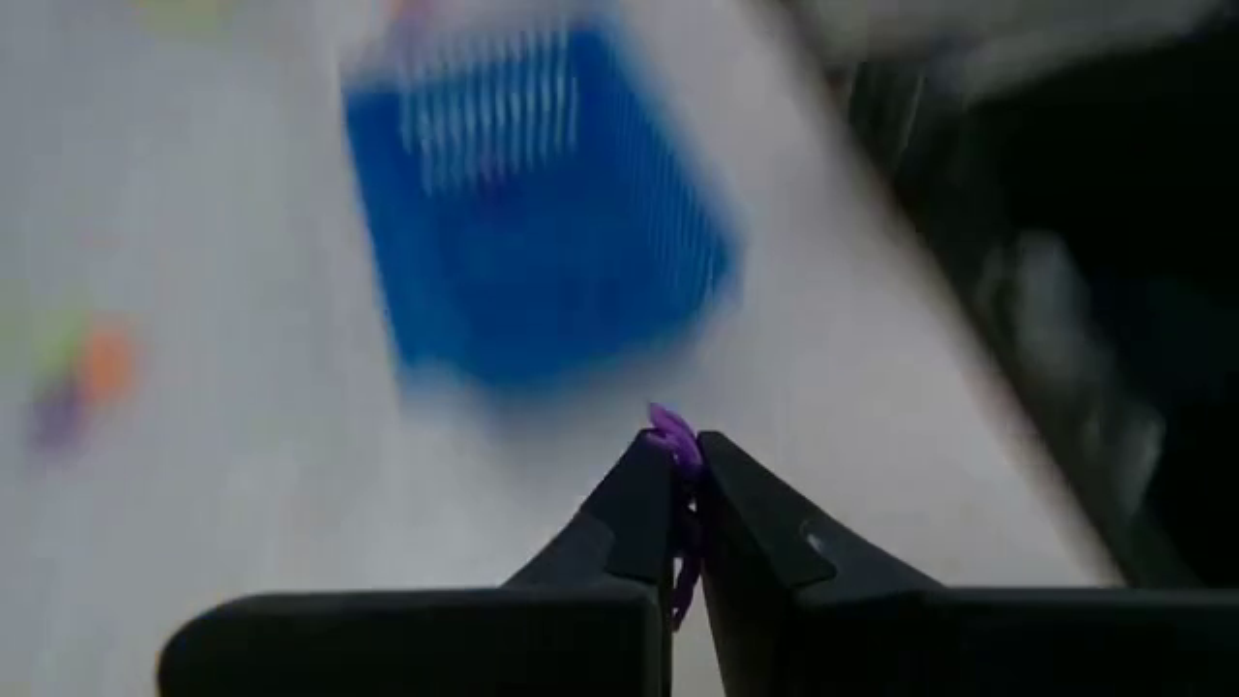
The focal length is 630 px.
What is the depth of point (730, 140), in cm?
31.8
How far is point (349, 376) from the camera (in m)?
0.258
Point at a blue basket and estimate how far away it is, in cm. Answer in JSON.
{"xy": [556, 254], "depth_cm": 28.4}
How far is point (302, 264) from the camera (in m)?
0.291
